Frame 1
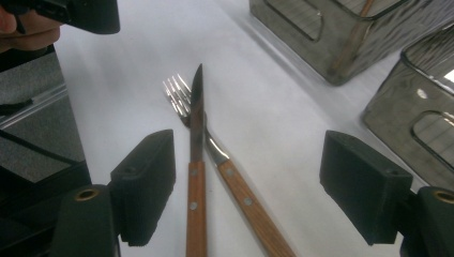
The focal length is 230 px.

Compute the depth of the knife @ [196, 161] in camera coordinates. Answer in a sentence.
The z-distance from the camera to the knife @ [196, 161] is 19.5 centimeters.
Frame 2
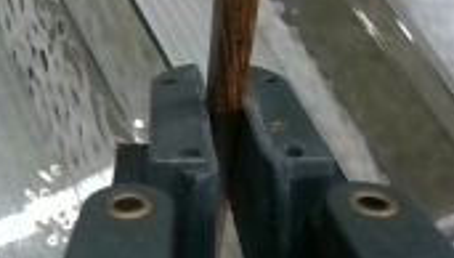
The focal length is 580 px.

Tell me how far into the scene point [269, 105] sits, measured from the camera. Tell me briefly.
The distance from the camera to point [269, 105] is 9.3 centimeters.
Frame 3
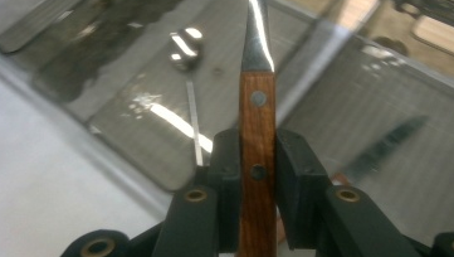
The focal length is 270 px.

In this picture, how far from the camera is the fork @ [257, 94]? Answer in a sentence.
In this image, the depth of the fork @ [257, 94] is roughly 8.4 centimeters.
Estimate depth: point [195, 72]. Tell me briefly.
The camera sees point [195, 72] at a depth of 29.6 centimeters.
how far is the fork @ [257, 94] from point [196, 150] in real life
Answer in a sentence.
The fork @ [257, 94] lies at a distance from point [196, 150] of about 17.9 centimeters.
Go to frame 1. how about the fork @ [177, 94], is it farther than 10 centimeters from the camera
Yes
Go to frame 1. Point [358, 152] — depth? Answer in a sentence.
The estimated depth of point [358, 152] from the camera is 7.9 centimeters.
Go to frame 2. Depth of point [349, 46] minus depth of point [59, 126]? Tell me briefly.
The extra depth of point [349, 46] over point [59, 126] is 9.3 centimeters.
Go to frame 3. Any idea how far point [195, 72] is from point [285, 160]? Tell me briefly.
distance from point [195, 72] to point [285, 160] is roughly 23.5 centimeters
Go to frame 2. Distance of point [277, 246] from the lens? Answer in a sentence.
The distance from the camera to point [277, 246] comes out to 7.8 centimeters.
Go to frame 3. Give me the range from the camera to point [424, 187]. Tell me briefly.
Point [424, 187] appears at a camera distance of 23.0 centimeters.
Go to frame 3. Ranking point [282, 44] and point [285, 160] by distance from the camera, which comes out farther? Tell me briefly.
For point [282, 44] versus point [285, 160], the deeper object is point [282, 44].
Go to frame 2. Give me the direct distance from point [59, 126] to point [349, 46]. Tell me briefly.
As the crow flies, point [59, 126] to point [349, 46] is 19.2 centimeters.
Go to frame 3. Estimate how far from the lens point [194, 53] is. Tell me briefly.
The camera sees point [194, 53] at a depth of 28.6 centimeters.
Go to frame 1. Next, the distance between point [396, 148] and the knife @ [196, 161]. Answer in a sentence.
The distance of point [396, 148] from the knife @ [196, 161] is about 16.0 centimeters.
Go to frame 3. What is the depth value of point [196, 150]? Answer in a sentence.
Relative to the camera, point [196, 150] sits at a depth of 25.6 centimeters.
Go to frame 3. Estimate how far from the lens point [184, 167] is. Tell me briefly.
The distance between the lens and point [184, 167] is 25.1 centimeters.
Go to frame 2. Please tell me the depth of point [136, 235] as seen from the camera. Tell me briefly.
Point [136, 235] appears at a camera distance of 6.5 centimeters.
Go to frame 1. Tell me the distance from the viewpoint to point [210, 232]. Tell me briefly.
Point [210, 232] is at a depth of 17.9 centimeters.
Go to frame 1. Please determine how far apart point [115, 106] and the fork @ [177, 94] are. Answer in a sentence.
The segment joining point [115, 106] and the fork @ [177, 94] has a length of 6.8 centimeters.
